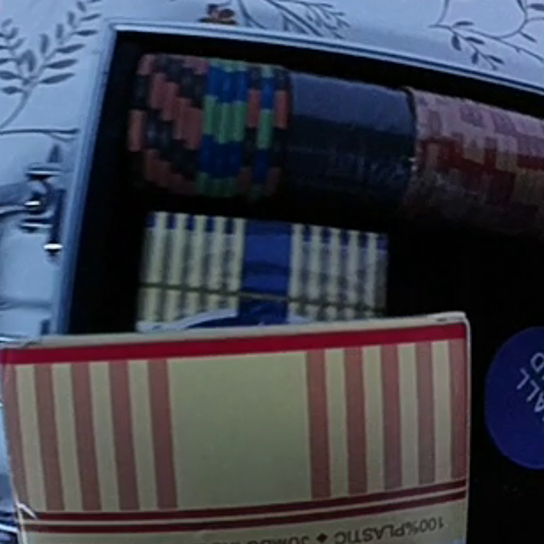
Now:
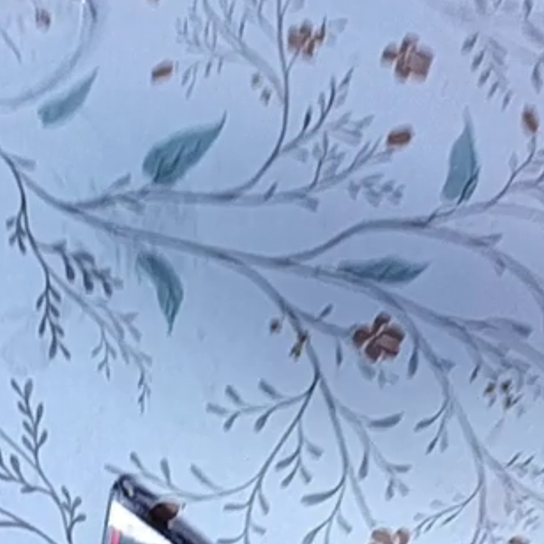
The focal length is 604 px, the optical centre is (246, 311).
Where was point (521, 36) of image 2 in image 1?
out of view
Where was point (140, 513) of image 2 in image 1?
out of view
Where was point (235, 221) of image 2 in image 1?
out of view
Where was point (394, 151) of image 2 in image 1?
out of view
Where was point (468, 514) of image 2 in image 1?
out of view
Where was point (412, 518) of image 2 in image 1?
out of view
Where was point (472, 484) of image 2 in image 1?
out of view
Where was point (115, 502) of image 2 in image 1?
out of view
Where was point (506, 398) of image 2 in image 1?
out of view
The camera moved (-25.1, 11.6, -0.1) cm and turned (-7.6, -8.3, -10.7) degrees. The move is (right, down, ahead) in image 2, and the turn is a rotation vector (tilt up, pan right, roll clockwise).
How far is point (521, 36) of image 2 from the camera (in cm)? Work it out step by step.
Match in image 1: out of view, so can't triangulate
Depth by eye ≈ 18.7 cm
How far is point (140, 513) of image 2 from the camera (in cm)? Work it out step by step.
Match in image 1: out of view, so can't triangulate
Depth by eye ≈ 18.8 cm
